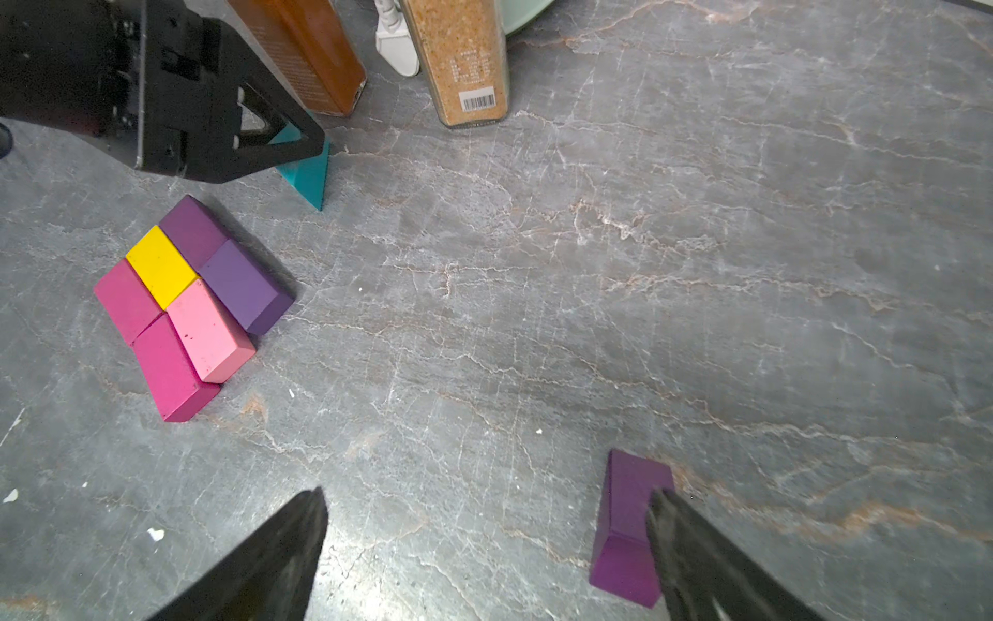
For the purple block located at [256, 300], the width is 0.031 m.
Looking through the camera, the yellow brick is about 0.236 m away.
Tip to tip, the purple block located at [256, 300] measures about 0.063 m.
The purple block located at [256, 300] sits 0.218 m from the camera.
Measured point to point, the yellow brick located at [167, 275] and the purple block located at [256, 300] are 0.077 m apart.
